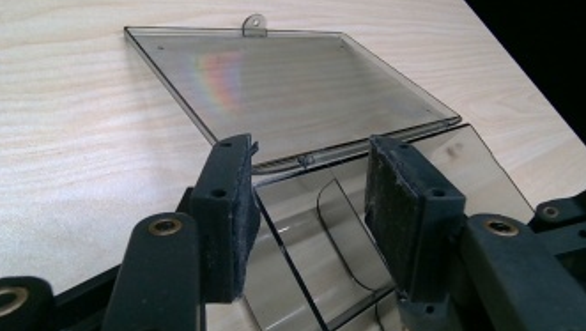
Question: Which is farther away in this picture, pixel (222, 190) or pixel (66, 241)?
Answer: pixel (66, 241)

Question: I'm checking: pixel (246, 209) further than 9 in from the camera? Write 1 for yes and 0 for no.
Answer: 0

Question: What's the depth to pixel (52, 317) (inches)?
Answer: 2.4

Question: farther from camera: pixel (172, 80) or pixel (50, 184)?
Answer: pixel (172, 80)

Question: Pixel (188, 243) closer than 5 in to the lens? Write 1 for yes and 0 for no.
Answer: 1

